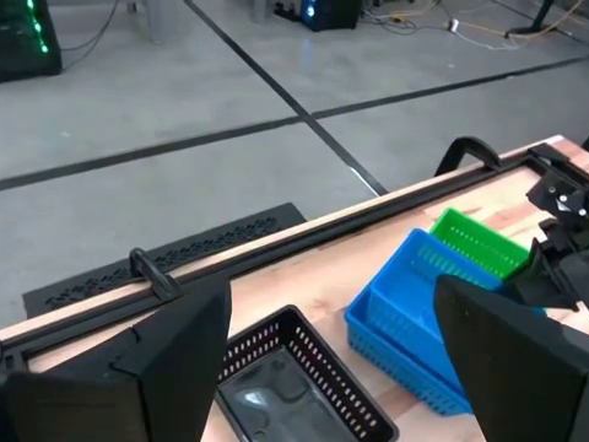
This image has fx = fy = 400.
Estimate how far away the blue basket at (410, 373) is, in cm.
39.7
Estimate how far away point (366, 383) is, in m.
0.422
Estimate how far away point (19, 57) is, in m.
2.280
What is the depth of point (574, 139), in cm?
258.5
